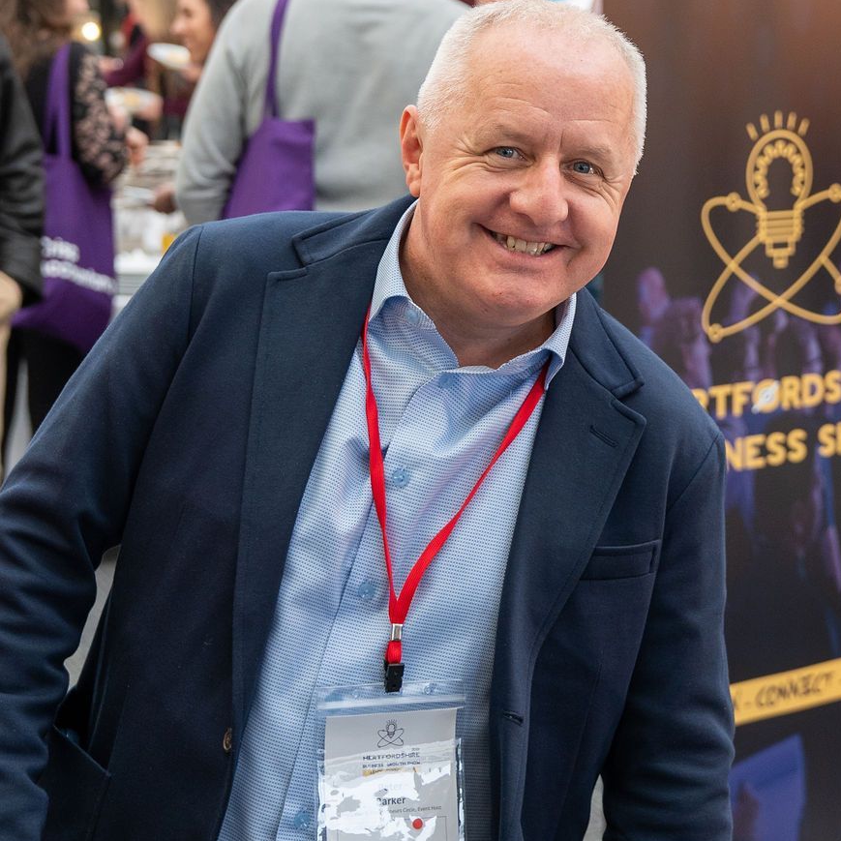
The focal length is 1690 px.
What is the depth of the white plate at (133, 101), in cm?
608.2
